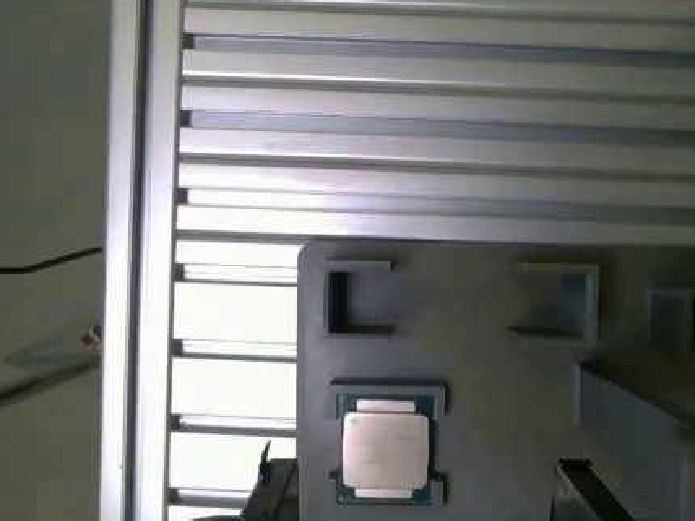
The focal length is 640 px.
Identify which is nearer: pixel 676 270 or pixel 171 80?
pixel 676 270

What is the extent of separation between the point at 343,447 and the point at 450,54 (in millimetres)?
206

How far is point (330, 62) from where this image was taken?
13.17 inches

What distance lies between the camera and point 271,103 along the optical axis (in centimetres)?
33.6

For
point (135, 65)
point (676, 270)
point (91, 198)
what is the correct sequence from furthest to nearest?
point (91, 198) > point (135, 65) > point (676, 270)

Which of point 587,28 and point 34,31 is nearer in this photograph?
point 587,28

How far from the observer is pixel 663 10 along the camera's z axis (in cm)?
32.3

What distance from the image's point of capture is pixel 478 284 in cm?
32.3

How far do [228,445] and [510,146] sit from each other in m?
0.21

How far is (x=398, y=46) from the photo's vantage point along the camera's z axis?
33.2 cm

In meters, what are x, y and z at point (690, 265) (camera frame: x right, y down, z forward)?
(0.175, 0.002, 0.318)

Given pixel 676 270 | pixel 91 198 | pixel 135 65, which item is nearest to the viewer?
pixel 676 270

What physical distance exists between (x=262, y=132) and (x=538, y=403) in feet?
0.65

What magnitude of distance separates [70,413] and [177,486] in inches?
38.33

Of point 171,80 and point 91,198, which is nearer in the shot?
point 171,80

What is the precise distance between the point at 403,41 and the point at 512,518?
252 mm

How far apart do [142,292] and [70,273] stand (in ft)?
3.11

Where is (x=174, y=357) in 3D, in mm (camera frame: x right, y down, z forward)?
(-91, 51, 339)

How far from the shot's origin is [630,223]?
0.32 meters

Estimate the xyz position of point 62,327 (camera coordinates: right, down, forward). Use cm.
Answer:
(-52.7, 12.4, 120.4)

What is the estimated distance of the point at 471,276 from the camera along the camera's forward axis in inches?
12.75

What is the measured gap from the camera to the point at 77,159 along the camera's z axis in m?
1.20

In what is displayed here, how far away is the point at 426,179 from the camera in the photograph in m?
0.33
